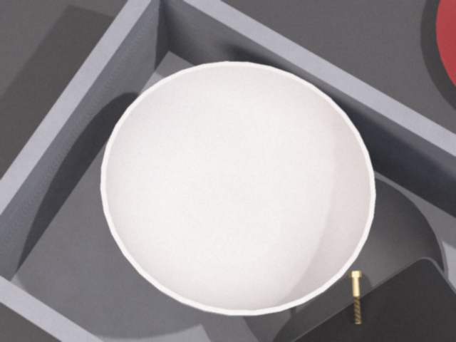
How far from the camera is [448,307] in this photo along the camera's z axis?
26.18 inches

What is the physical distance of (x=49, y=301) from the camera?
756mm

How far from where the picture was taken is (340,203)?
69.8cm

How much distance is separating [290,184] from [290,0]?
0.613ft

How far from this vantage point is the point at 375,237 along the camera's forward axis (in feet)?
2.504

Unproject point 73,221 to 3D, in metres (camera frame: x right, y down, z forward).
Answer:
(-0.123, 0.040, 0.773)

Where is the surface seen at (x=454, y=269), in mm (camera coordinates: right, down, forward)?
(178, 78, 765)

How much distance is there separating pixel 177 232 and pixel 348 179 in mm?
129

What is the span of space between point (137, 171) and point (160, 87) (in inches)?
2.50

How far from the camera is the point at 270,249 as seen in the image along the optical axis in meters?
0.710

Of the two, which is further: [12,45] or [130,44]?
[12,45]

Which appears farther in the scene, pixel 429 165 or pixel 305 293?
pixel 429 165

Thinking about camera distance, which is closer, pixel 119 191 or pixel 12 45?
pixel 119 191

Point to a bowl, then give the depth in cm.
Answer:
(237, 189), 72.7 cm

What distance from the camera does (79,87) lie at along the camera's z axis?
2.231 ft

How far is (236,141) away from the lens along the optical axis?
2.407ft

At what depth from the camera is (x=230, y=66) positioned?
69.6cm
